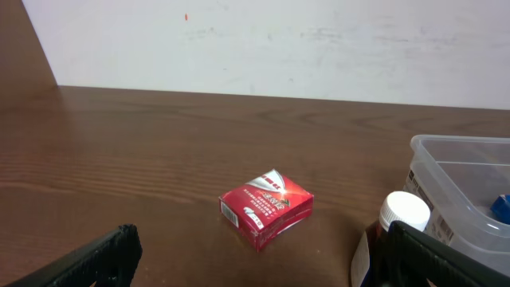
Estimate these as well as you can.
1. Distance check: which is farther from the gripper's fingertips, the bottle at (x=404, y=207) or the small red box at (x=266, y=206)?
small red box
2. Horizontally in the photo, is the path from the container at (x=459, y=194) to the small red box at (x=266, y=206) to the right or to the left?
left
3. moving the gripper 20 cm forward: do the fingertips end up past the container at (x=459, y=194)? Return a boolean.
True
